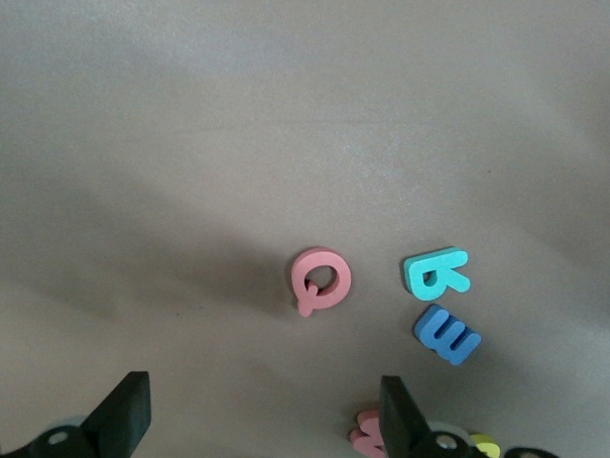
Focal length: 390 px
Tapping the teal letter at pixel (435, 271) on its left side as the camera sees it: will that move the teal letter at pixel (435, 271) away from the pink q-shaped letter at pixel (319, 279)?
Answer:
yes
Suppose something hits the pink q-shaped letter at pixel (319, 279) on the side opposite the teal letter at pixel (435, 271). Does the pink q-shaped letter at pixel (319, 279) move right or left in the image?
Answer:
right
